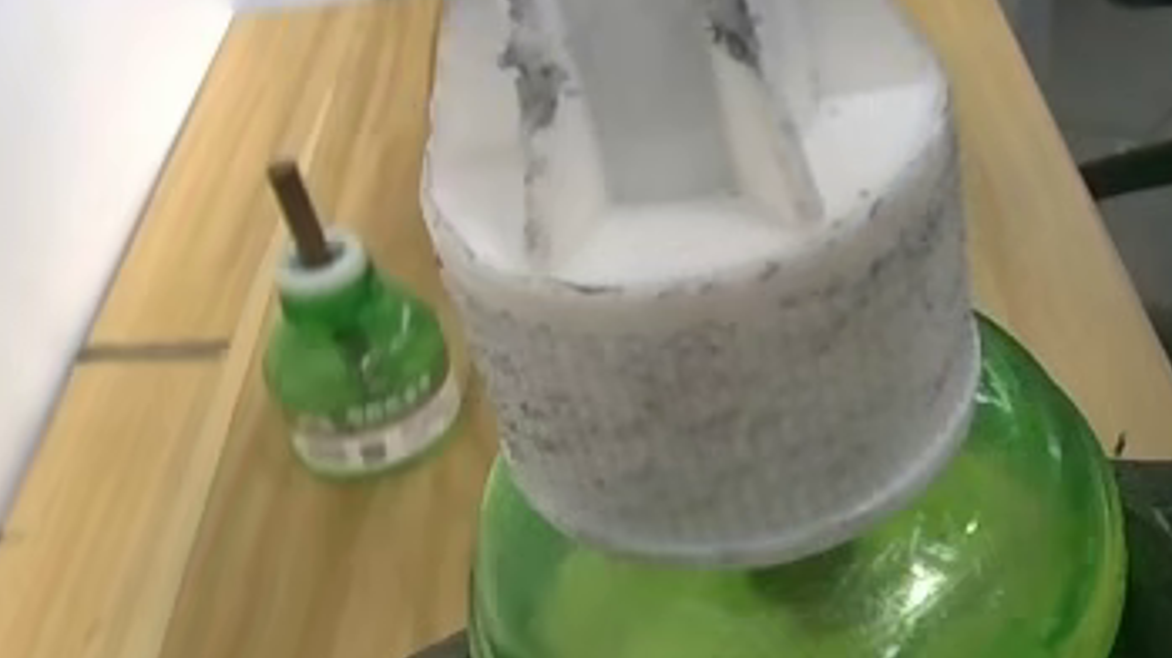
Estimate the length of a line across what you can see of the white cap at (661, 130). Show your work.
Real span ~ 2.4 cm
Edge pixels: (431, 141), (948, 117)
Apparent span = sqrt((948 - 431)**2 + (141 - 117)**2) = 518 px
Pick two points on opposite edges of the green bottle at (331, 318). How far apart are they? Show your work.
Real span ~ 3.3 cm
Edge pixels: (269, 343), (404, 289)
Apparent span = sqrt((404 - 269)**2 + (343 - 289)**2) = 145 px
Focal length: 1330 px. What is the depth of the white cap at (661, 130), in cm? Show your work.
Depth = focal length * real span / apparent span = 1330 * 2.4 / 518 = 6.2 cm
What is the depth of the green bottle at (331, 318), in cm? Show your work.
Depth = focal length * real span / apparent span = 1330 * 3.3 / 145 = 30.3 cm
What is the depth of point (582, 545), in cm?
7.3
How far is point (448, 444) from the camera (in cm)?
34.1
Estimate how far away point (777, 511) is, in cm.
6.5
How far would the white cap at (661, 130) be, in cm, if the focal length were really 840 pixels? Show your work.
Depth = focal length * real span / apparent span = 840 * 2.4 / 518 = 3.9 cm
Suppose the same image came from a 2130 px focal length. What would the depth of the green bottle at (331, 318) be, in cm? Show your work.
Depth = focal length * real span / apparent span = 2130 * 3.3 / 145 = 48.5 cm
